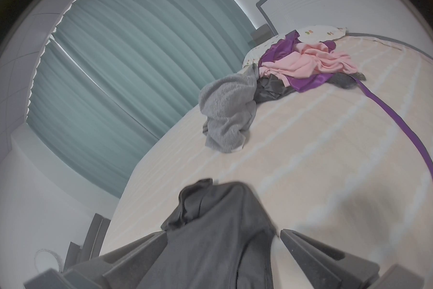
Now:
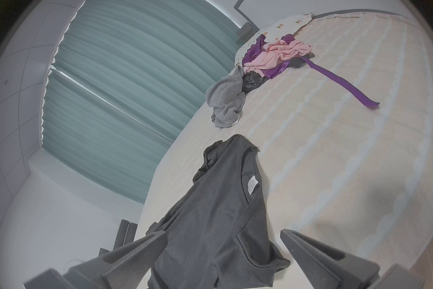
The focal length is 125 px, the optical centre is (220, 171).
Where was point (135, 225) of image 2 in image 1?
[108, 221]
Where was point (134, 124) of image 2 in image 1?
[119, 113]
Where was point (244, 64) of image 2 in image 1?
[262, 63]
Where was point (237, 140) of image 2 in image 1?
[237, 193]
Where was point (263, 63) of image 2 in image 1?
[292, 68]
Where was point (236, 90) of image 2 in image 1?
[245, 97]
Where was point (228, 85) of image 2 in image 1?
[236, 87]
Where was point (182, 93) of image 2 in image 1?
[178, 87]
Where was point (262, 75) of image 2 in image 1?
[286, 84]
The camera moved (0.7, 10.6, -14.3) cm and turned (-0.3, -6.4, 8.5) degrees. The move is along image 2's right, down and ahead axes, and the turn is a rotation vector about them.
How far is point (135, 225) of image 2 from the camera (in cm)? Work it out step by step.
In image 1: (108, 221)
Lens distortion: too large to triangulate
Depth by eye ≈ 203.6 cm
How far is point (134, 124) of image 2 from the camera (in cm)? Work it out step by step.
In image 1: (119, 113)
Lens distortion: too large to triangulate
Depth by eye ≈ 143.9 cm
